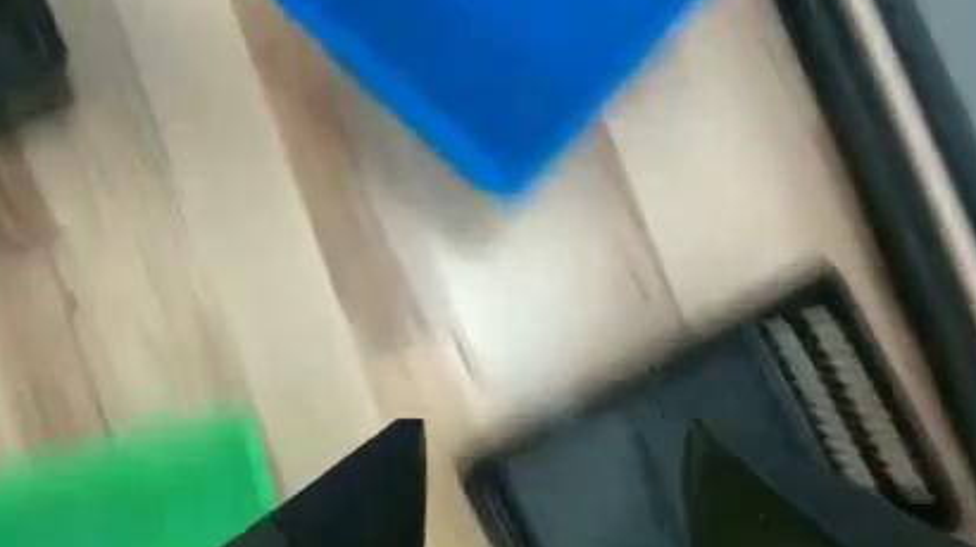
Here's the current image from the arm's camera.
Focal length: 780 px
Where would the green basket located at (58, 531) land, bottom or top, once the image is given a quarter-turn counterclockwise?
bottom
Suppose a robot must pull the green basket located at (58, 531), not push it, so it ends up further off-centre in the image. Which side of the green basket located at (58, 531) should the gripper hold, right or left?
left
